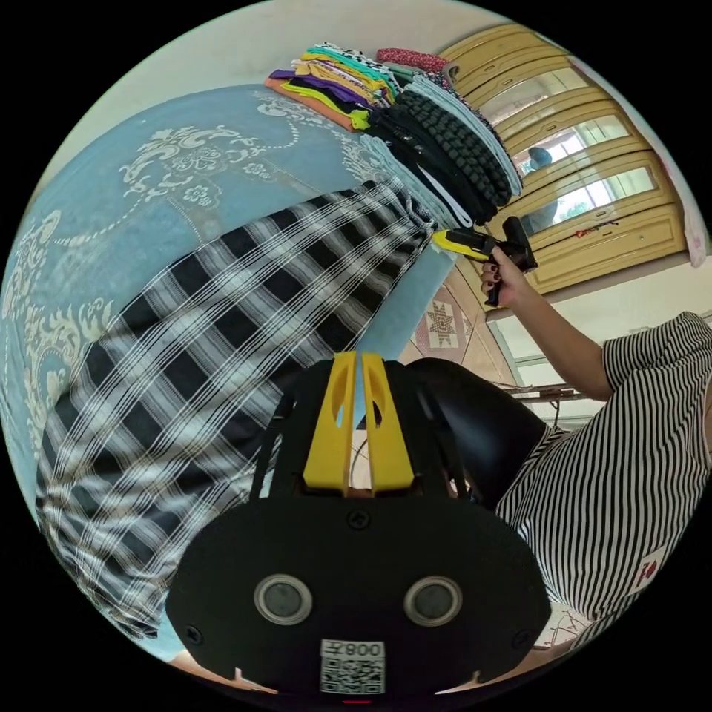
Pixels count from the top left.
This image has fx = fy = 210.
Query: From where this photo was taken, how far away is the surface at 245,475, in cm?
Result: Around 17.3 cm.
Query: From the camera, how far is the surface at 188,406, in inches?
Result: The camera is 6.5 in from the surface at 188,406.
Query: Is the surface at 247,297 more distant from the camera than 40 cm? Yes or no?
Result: no
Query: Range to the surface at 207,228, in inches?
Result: The depth is 7.9 in.
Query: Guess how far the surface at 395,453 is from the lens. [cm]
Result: Its depth is about 7.0 cm.
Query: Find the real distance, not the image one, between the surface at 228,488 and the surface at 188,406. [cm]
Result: Best guess: 9.1 cm.
